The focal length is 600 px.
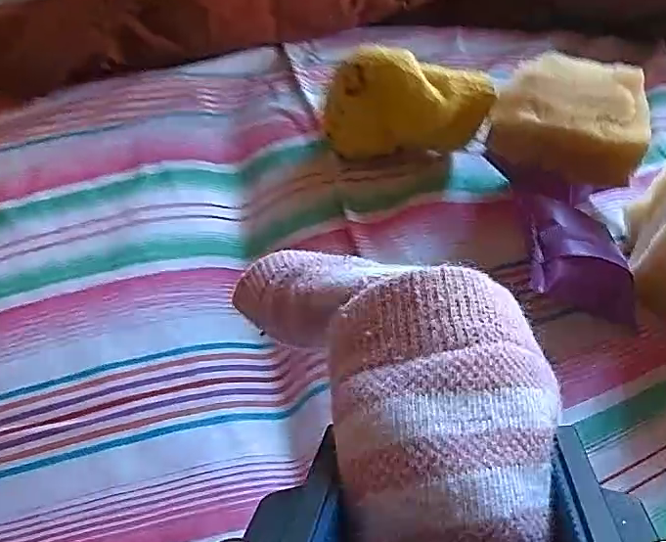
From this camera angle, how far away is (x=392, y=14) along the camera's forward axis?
37.7 cm

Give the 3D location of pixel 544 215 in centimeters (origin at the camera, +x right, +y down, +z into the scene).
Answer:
(8.5, -2.3, 23.3)

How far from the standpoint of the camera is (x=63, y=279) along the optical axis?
237 millimetres

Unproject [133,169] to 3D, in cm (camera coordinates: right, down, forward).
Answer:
(-9.9, -4.9, 28.3)

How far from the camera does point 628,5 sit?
387mm

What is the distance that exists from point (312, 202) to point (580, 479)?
19.8 cm

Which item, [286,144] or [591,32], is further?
[591,32]

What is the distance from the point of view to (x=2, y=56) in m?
0.30

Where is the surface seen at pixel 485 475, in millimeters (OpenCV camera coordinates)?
(23, 32, 89)

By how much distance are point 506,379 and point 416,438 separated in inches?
0.77

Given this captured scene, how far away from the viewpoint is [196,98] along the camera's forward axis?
1.067ft

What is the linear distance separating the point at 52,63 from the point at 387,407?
0.974ft

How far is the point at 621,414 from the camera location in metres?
0.21

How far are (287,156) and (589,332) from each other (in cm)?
16.5

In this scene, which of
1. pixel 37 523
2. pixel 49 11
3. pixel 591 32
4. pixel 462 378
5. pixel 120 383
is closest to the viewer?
pixel 462 378

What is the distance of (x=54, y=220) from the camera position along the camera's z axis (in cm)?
26.0

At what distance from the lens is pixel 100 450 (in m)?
0.19

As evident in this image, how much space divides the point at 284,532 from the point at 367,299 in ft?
0.15

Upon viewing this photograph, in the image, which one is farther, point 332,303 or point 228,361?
point 228,361

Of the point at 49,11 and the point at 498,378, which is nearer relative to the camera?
the point at 498,378

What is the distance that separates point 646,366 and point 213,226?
0.20 meters

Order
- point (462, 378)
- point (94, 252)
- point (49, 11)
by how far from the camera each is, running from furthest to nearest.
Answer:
1. point (49, 11)
2. point (94, 252)
3. point (462, 378)

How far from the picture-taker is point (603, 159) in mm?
236
